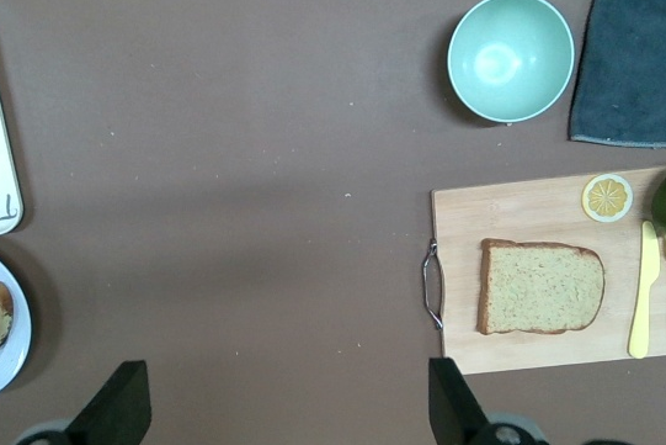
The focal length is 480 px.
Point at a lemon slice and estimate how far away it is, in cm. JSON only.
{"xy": [607, 196], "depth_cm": 56.3}
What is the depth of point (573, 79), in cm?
55.7
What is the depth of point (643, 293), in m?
0.580
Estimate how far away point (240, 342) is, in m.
0.607
